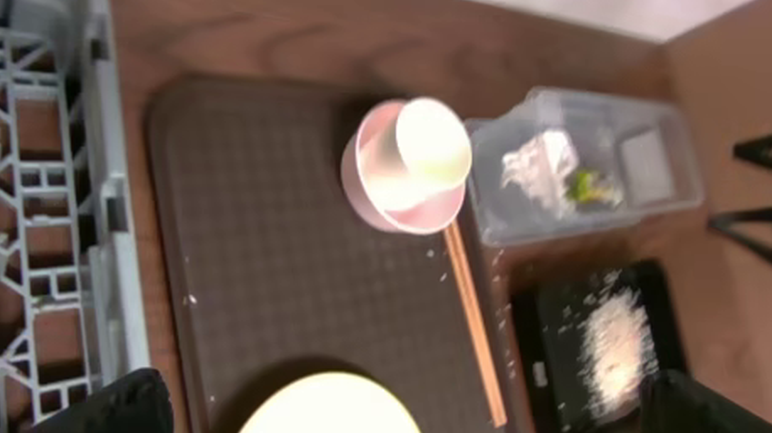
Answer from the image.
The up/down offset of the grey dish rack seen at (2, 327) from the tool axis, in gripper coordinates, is 5.0 in down.
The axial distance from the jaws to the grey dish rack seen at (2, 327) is 7.1 in.
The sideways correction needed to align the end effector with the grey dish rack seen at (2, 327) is 9.1 in to the left.
